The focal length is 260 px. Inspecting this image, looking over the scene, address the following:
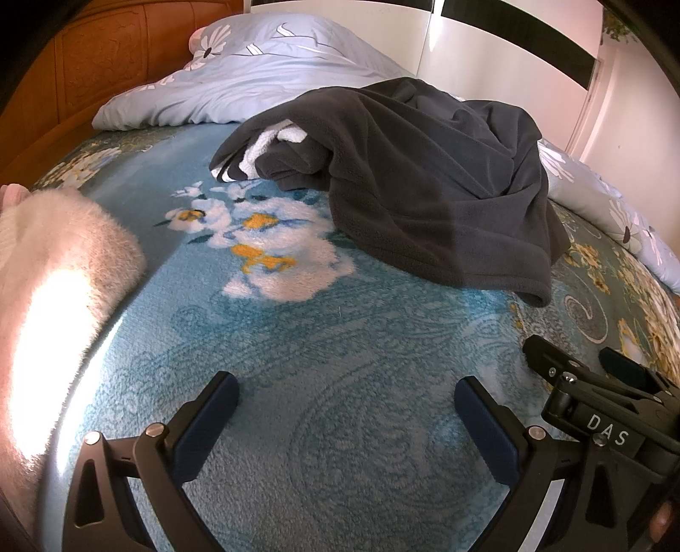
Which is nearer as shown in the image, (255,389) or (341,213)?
(255,389)

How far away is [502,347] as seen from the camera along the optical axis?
11.3cm

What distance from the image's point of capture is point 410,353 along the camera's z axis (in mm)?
107

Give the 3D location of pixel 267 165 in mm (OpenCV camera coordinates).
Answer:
(-53, -92, 160)

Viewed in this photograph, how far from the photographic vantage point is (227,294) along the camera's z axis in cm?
11.8

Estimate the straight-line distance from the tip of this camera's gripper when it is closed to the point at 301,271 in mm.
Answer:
53

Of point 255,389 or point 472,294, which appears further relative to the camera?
point 472,294

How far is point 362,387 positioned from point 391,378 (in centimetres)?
1.2

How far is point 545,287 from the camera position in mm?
129

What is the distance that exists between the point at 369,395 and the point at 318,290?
56 millimetres

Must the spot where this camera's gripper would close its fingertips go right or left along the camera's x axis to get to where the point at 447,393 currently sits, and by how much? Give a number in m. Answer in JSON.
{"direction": "right", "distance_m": 0.043}

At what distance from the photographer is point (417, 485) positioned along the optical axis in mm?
72

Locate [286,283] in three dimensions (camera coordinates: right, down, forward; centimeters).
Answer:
(-2.8, -0.7, 12.6)

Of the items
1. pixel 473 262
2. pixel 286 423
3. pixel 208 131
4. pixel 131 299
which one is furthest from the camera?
pixel 208 131

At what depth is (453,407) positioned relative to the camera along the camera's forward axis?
0.093 metres

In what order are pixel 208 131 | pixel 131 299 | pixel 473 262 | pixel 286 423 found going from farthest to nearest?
pixel 208 131 > pixel 473 262 > pixel 131 299 > pixel 286 423

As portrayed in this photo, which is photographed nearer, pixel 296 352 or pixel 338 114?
pixel 296 352

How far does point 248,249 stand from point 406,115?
0.152m

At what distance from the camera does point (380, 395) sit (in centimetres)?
9.4

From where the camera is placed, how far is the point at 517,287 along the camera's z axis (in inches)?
5.25

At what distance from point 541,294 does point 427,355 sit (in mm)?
94

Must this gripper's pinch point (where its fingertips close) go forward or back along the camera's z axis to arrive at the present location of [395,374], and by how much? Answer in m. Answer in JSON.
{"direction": "back", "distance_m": 0.030}

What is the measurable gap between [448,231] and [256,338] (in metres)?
0.123

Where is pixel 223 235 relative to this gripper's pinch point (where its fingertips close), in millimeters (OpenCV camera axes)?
(-74, -74, 15)

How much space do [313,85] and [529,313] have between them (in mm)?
462

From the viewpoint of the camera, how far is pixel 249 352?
10.0 centimetres

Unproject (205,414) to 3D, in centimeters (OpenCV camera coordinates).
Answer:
(-4.3, 3.6, 6.7)
